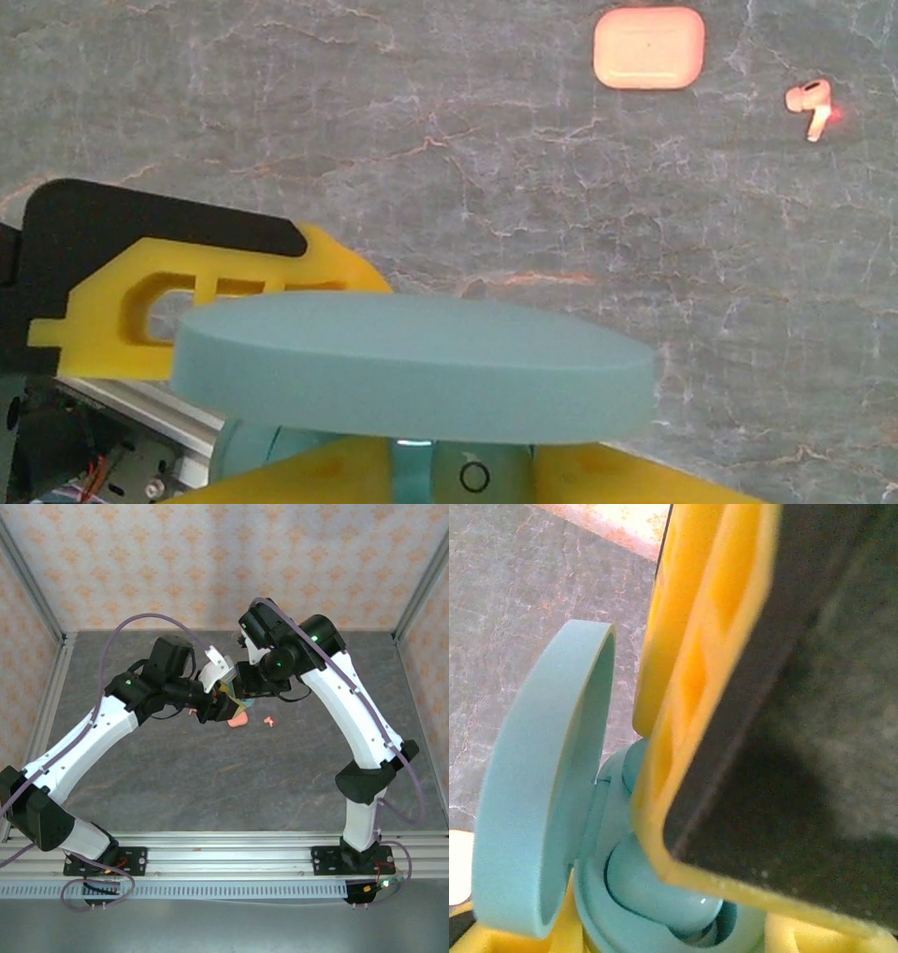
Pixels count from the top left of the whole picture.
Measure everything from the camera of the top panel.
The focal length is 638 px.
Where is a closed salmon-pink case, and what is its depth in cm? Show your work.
Position in the image: (650, 49)
Edges: (593, 47), (705, 47)
Apparent size = 705 − 593 = 112 px
Physical size ≈ 6.1 cm
Depth = focal length × physical size ÷ apparent size = 638 × 6.1 ÷ 112 = 34.7 cm
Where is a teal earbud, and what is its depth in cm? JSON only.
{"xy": [482, 500], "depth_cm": 9.0}
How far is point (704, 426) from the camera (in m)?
0.378
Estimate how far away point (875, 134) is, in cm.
34.2
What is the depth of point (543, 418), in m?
0.066
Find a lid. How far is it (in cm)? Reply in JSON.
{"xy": [413, 368], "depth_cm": 6.4}
